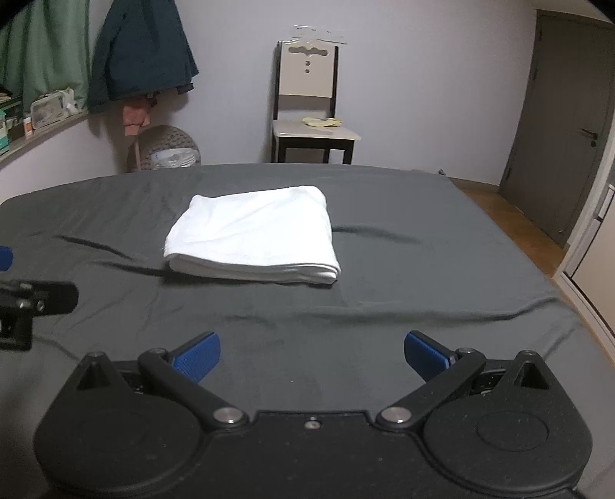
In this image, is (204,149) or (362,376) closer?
(362,376)

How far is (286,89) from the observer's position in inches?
57.68

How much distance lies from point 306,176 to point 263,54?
50.95 inches

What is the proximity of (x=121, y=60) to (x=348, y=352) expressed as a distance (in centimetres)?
148.3

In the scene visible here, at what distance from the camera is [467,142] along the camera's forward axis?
2.012 metres

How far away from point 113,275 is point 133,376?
1.114 ft

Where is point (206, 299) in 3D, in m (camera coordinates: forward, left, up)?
(0.325, 0.129, -0.039)

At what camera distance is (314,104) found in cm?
158.0

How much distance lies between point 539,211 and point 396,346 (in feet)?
8.452

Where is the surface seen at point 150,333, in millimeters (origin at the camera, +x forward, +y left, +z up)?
(274, 182, -75)

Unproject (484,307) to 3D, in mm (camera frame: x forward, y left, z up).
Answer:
(360, -247, -60)

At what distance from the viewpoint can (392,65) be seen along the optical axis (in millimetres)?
1527

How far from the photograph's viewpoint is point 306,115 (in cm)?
162.2

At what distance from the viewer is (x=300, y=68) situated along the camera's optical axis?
140.5cm

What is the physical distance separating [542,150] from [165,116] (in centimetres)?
296.1

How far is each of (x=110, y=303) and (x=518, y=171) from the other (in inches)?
117.09

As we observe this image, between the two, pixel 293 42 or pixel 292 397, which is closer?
pixel 292 397

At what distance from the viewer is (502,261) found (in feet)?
1.515

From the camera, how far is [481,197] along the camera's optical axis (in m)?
2.297

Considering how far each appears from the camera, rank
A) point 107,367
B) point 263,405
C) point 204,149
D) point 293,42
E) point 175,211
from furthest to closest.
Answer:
point 204,149 → point 293,42 → point 175,211 → point 263,405 → point 107,367

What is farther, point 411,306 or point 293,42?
point 293,42

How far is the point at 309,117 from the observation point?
1.502 metres

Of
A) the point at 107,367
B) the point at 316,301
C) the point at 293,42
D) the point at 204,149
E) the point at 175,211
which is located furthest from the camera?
the point at 204,149
